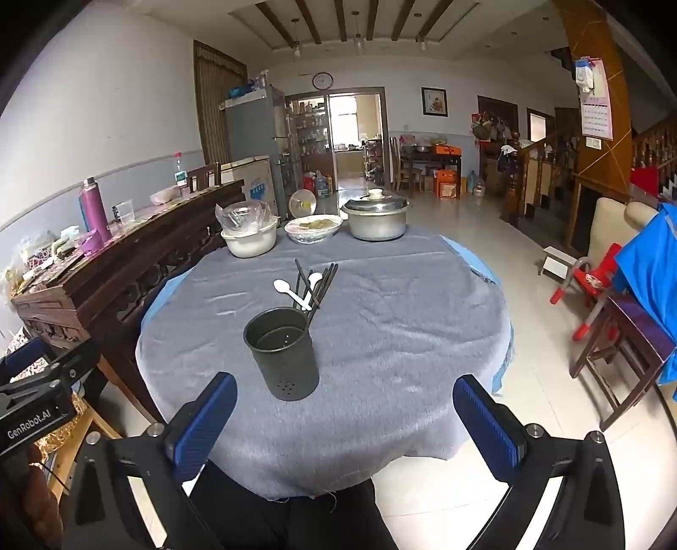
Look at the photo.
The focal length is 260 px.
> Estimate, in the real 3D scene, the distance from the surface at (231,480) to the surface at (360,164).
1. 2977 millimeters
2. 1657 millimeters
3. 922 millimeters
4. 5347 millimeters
4
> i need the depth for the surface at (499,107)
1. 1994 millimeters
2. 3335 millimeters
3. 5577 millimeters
2
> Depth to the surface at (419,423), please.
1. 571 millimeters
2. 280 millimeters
2
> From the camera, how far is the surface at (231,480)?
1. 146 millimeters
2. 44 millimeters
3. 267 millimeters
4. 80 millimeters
3
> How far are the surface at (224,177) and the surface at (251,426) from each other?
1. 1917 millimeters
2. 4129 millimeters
1
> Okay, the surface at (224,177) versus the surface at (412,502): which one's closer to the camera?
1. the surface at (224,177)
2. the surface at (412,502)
2
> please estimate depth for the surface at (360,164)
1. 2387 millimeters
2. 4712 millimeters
2
